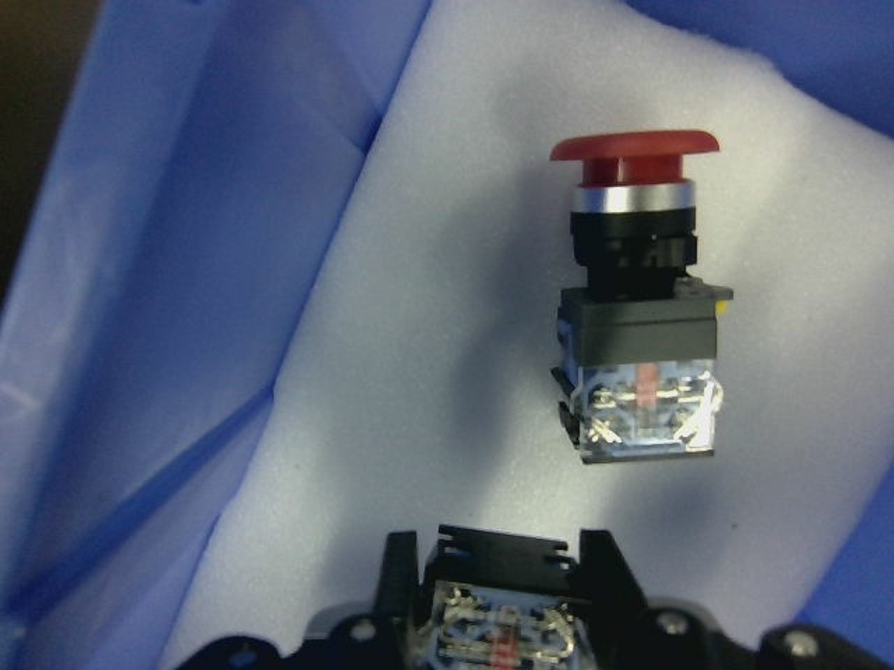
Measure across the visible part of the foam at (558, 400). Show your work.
Physical span ~ 17.9 cm
Edges: (311, 299), (854, 521)
Apparent span = sqrt((854 - 311)**2 + (521 - 299)**2) = 587 px
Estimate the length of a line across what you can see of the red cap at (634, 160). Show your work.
Physical span ~ 1.2 cm
Edges: (633, 133), (636, 183)
Apparent span = sqrt((636 - 633)**2 + (183 - 133)**2) = 50 px
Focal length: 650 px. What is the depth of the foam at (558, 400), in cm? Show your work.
Distance = focal length * physical span / apparent span = 650 * 17.9 / 587 = 19.8 cm
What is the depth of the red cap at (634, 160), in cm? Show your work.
Distance = focal length * physical span / apparent span = 650 * 1.2 / 50 = 15.6 cm
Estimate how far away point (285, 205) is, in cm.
12.8
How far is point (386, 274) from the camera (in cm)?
18.8
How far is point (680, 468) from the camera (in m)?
0.197
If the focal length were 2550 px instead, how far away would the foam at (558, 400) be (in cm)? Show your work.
Distance = focal length * physical span / apparent span = 2550 * 17.9 / 587 = 77.8 cm
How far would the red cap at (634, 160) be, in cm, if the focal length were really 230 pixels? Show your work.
Distance = focal length * physical span / apparent span = 230 * 1.2 / 50 = 5.5 cm
